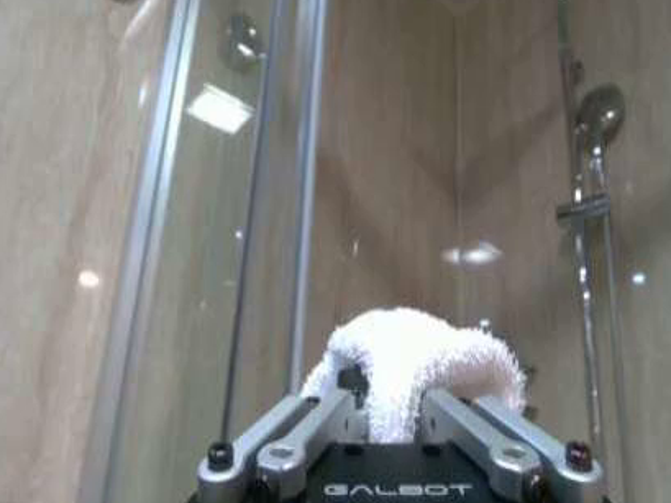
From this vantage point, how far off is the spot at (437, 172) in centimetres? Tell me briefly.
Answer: Approximately 148.7 cm.
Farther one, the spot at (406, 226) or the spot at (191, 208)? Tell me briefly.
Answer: Looks like the spot at (406, 226).
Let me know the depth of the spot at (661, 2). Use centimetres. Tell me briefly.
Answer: The depth is 114.8 cm.
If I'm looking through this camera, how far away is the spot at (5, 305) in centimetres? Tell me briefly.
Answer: The camera is 79.6 cm from the spot at (5, 305).
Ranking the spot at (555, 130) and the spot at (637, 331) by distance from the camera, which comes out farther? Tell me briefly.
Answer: The spot at (555, 130), by depth.
